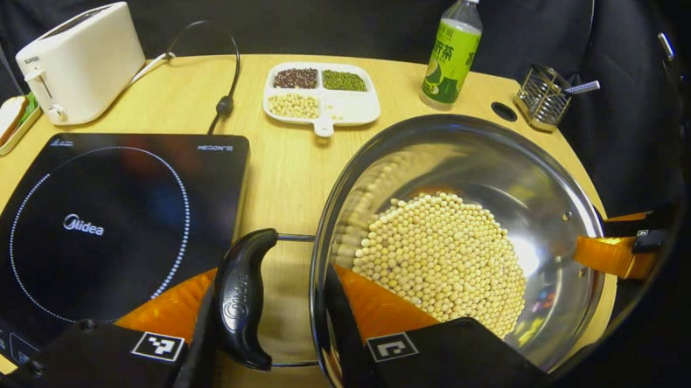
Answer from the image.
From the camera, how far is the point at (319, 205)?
Approximately 267mm.
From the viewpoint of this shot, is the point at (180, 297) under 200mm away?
yes
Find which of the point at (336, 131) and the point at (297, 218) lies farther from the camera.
the point at (336, 131)
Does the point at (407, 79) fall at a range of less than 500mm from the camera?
yes
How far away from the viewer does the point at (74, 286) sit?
That's 119mm.
